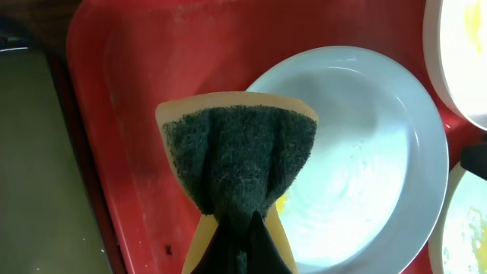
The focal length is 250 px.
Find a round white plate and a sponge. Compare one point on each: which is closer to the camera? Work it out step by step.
Round white plate: pixel (364, 196), depth ≈ 20.1 cm
Sponge: pixel (237, 134), depth ≈ 8.5 cm
Depths: 8.5 < 20.1
Answer: sponge
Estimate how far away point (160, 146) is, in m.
0.165
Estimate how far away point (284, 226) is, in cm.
19.0
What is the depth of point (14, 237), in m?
0.151
